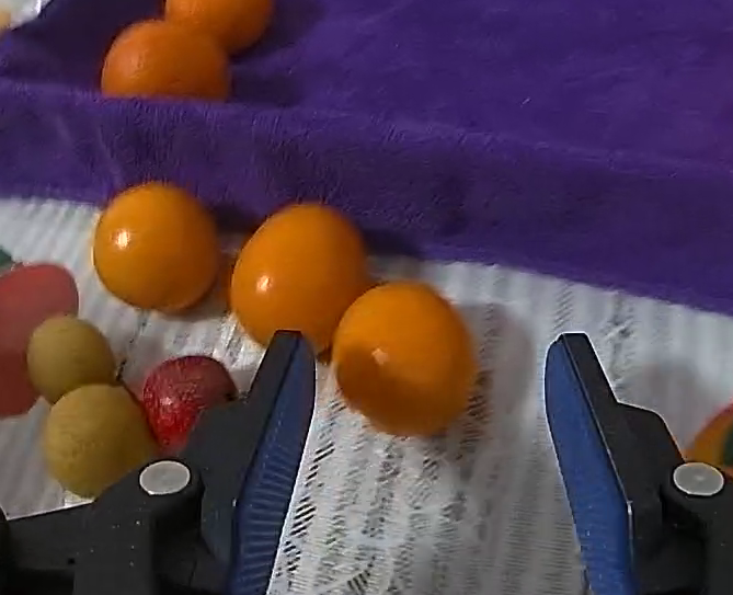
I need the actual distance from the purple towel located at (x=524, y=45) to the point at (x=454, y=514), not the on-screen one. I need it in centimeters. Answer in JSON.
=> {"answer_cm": 14.9}
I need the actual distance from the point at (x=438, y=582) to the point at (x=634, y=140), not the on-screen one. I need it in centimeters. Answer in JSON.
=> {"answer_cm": 12.8}
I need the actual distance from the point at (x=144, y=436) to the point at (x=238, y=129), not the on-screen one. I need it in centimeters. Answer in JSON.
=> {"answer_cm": 7.7}
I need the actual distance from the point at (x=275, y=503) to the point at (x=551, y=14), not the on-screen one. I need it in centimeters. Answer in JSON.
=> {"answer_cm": 19.3}
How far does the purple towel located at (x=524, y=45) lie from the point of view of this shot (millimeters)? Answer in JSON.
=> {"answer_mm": 206}
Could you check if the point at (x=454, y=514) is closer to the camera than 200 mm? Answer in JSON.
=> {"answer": true}
